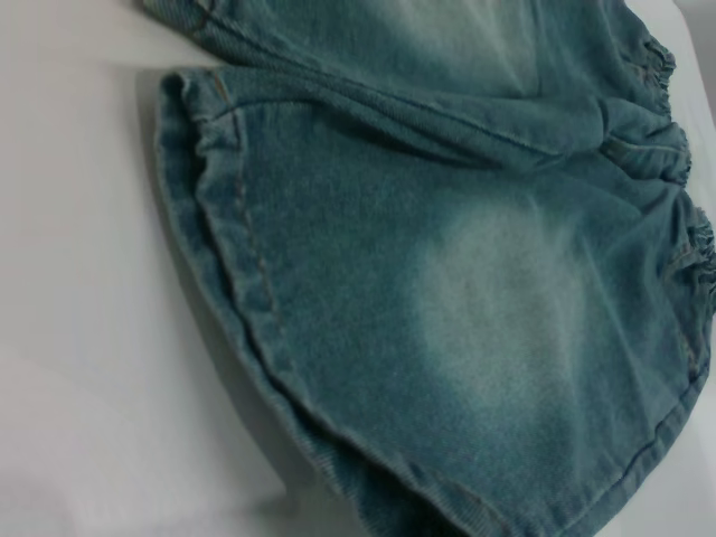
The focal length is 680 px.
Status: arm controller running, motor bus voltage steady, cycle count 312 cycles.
What is the depth separation between point (260, 489) and point (611, 121), the farther of the two? Answer in m. Return JSON. Answer: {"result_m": 0.176}
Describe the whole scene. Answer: A piece of blue denim clothing with faded patches lies on a plain, pale surface. It has stitched hems and a gathered, elastic-looking edge on the right. The fabric is folded and creased in places.
Estimate the distance from the camera to the hem at (242, 292). Answer in m. Return JSON. Answer: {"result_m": 0.180}
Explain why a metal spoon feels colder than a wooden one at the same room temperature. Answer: Metal conducts heat away from your hand faster than wood does.
What's the depth of point (587, 304) in this frame? Answer in m. Return JSON. Answer: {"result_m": 0.350}
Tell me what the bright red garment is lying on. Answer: The garment is blue, not red; it's on a pale surface.
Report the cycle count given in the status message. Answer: The cycle count is 312 cycles.
